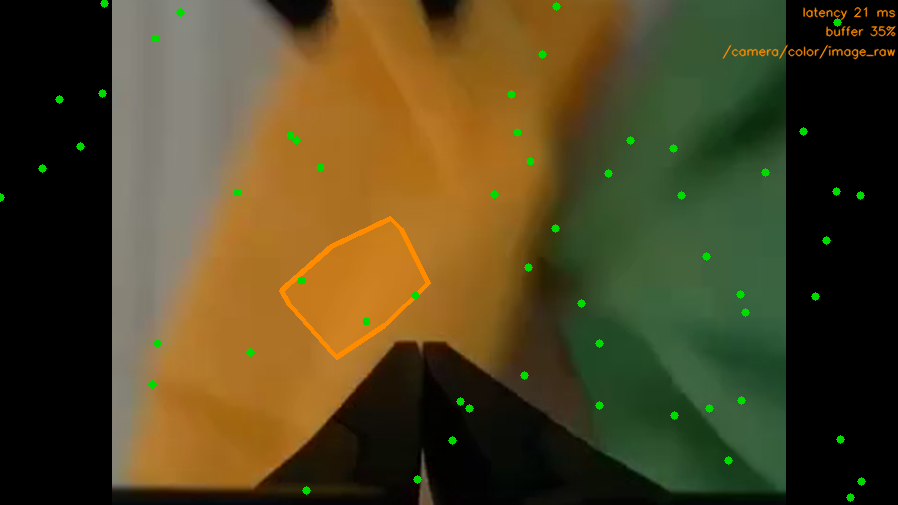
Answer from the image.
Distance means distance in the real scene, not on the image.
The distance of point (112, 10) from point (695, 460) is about 26.6 centimeters.
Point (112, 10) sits 24.1 centimeters from the camera.
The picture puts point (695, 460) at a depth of 15.0 centimeters.
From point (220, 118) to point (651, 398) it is 17.3 centimeters.
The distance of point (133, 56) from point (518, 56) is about 16.0 centimeters.
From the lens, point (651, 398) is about 15.5 centimeters away.
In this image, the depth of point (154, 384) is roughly 17.5 centimeters.
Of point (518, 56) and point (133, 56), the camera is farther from point (133, 56).
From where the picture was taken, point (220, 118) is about 22.0 centimeters away.
